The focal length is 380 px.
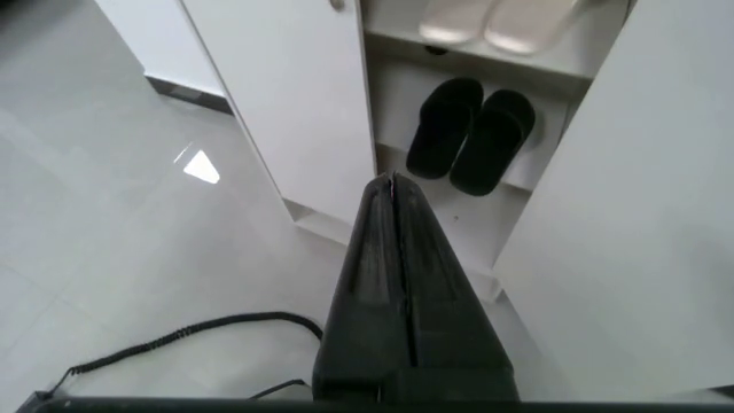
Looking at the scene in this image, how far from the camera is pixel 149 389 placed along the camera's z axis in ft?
2.562

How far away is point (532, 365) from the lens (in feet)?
2.468

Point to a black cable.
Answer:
(170, 339)

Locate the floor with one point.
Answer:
(103, 172)

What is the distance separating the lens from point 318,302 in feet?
2.788

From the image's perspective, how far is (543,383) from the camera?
734 mm

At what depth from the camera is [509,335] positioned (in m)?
0.789
